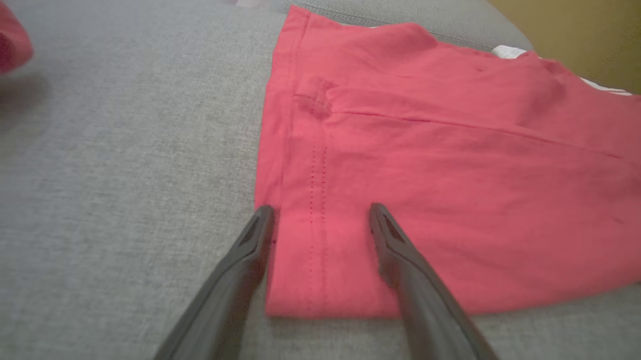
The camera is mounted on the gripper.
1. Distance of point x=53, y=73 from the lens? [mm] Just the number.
128
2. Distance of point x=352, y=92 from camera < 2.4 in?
No
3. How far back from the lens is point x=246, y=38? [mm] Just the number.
183
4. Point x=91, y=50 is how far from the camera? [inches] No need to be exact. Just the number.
6
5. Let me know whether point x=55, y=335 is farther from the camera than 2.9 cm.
Yes
